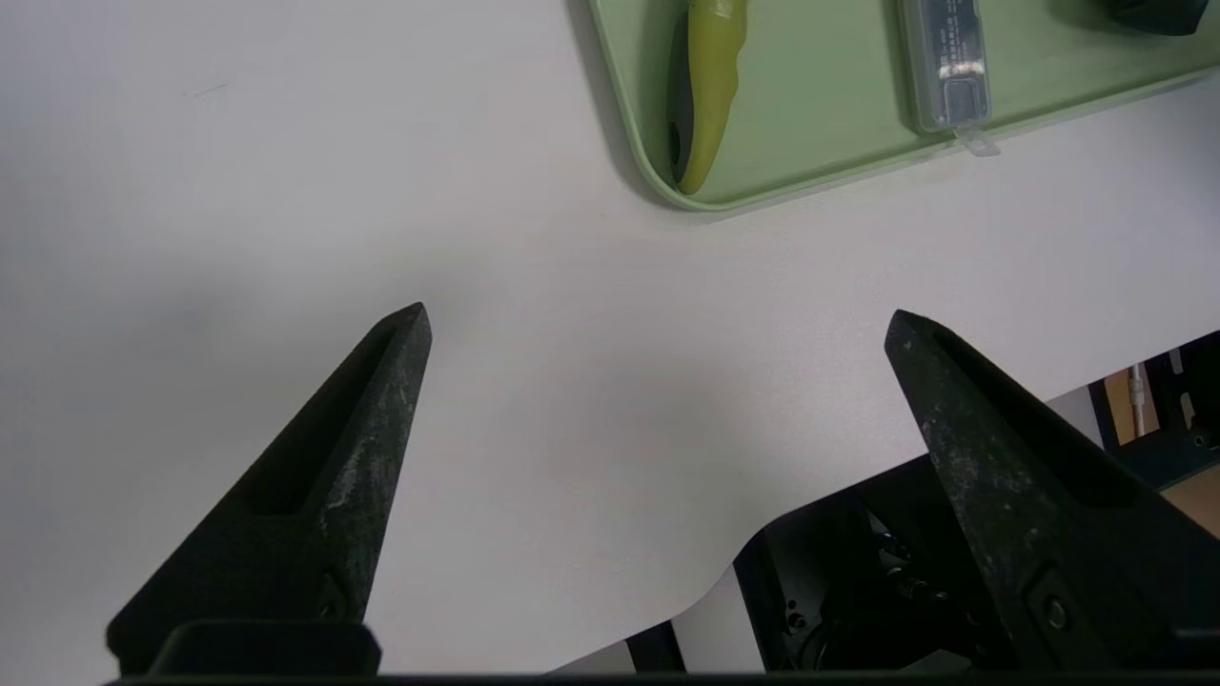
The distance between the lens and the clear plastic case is 281 millimetres.
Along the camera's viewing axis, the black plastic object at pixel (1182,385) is 491 millimetres out.
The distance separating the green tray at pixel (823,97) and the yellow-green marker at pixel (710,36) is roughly 73 millimetres.
